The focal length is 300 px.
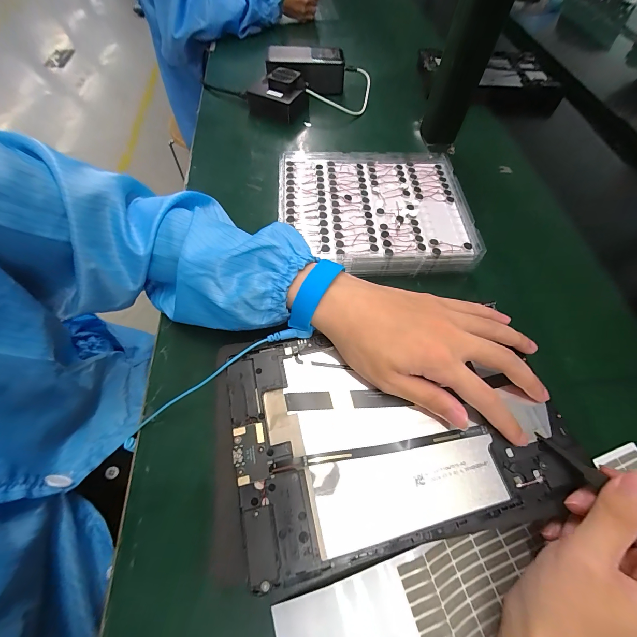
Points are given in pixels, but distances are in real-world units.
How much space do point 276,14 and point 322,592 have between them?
959 millimetres

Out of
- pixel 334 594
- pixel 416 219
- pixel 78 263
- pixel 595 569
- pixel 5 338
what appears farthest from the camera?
pixel 416 219

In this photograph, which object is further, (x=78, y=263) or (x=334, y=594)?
(x=78, y=263)

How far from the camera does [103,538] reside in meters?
0.301

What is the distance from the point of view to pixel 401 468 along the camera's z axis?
209 millimetres

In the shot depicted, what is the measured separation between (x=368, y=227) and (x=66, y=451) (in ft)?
1.196

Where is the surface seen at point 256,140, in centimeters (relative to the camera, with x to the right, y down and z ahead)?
(-9.4, -27.4, 45.4)

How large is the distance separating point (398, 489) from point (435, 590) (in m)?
0.067

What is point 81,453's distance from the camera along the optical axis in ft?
0.968

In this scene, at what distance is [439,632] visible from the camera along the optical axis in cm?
19.2

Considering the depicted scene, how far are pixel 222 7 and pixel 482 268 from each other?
71.1cm

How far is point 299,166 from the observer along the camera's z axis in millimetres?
370

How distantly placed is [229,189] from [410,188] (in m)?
0.240

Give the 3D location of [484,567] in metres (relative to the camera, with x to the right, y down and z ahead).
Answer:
(0.118, 0.175, 0.216)

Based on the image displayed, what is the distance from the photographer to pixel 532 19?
3.778 feet

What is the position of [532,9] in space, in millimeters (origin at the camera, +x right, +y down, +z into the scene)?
(884, -1274, 1171)

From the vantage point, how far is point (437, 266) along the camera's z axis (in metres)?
0.316

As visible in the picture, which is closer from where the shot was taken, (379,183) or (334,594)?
(334,594)

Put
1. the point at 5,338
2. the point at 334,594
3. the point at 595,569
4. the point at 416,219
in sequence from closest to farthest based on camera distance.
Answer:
1. the point at 595,569
2. the point at 334,594
3. the point at 5,338
4. the point at 416,219

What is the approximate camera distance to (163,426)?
0.256 m

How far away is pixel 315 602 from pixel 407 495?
9.0cm

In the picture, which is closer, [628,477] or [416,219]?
[628,477]

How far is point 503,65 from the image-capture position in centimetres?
58.1
